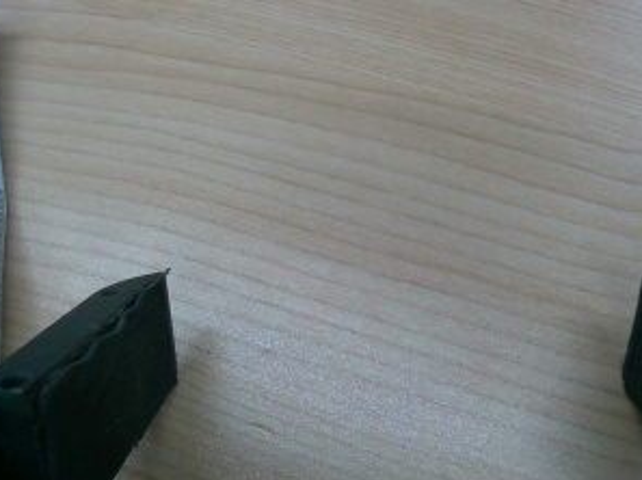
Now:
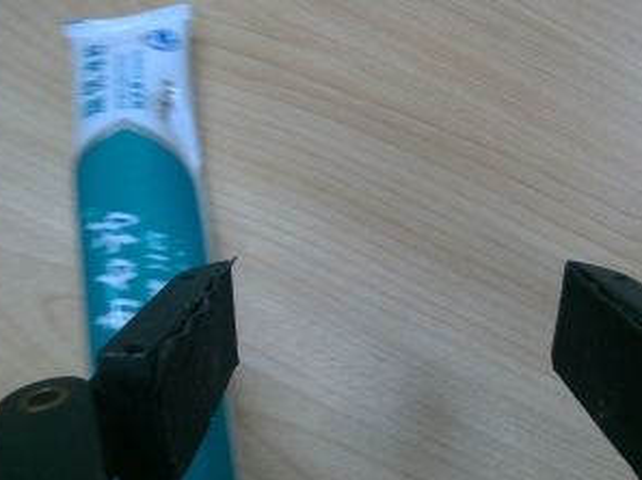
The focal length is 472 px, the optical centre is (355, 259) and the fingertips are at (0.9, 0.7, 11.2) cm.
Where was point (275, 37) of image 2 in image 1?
[119, 15]
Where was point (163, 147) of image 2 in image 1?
out of view
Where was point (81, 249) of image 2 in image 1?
out of view
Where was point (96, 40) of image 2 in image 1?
out of view
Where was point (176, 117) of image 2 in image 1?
out of view
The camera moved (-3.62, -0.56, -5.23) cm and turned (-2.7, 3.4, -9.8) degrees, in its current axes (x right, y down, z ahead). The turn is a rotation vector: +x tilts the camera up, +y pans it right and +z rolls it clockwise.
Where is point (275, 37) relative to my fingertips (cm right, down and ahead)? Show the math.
Match in image 1: (119, 15)
Lens distortion: small
Corrected for the turn = (119, 15) rotated by (2.7, -3.4, 9.8) degrees = (126, -64)
Disparity in x = 126 - 275 = -149 px
Pixels from centre = 126 - 355 = -229 px
Depth = (focal length × move right - pixels from centre × move ahead) / disparity = (472 × (-3.62) - (-229) × (-5.23)) / (-149) = (-1708.64 - 1197.67) / (-149) = -2906.31 / (-149) = 19.5 cm
Right of the camera = (x - centre x) × depth / focal length = (275 - 355) × 19.5 / 472 = -3.3 cm
Down from the camera = (y - centre y) × depth / focal length = (37 - 259) × 19.5 / 472 = -9.2 cm
From the fingertips = (right, down, depth) - fingertips = (-3.3, -9.2, 19.5) - (0.9, 0.7, 11.2) = (-4.2, -9.9, 8.3) cm
Between the fingers? no
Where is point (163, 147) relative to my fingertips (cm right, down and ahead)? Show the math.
Match in image 1: out of view, so can't triangulate
Depth by eye ≈ 14.6 cm
Right of the camera = (x - centre x) × depth / focal length = (163 - 355) × 14.6 / 472 = -5.9 cm
Down from the camera = (y - centre y) × depth / focal length = (147 - 259) × 14.6 / 472 = -3.5 cm
From the fingertips = (right, down, depth) - fingertips = (-5.9, -3.5, 14.6) - (0.9, 0.7, 11.2) = (-6.8, -4.2, 3.4) cm
Between the fingers? no
